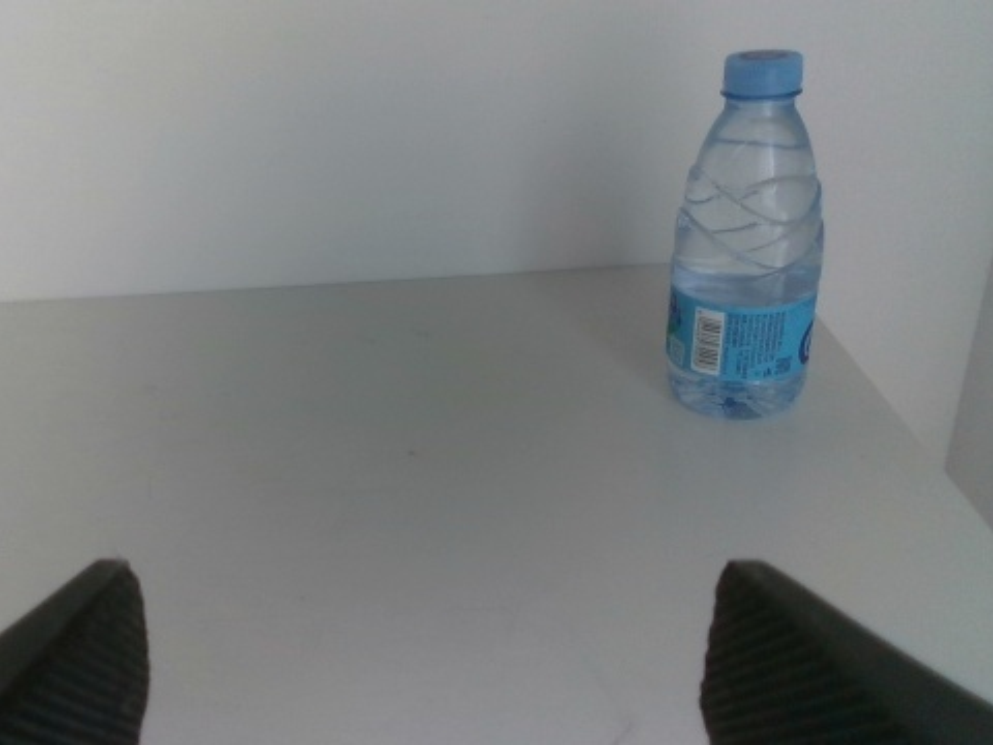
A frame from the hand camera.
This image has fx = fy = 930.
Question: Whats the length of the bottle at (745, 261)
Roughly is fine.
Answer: 165 millimetres

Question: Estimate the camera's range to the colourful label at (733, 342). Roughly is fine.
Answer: 419 millimetres

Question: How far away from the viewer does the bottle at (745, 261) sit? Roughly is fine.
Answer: 407 millimetres

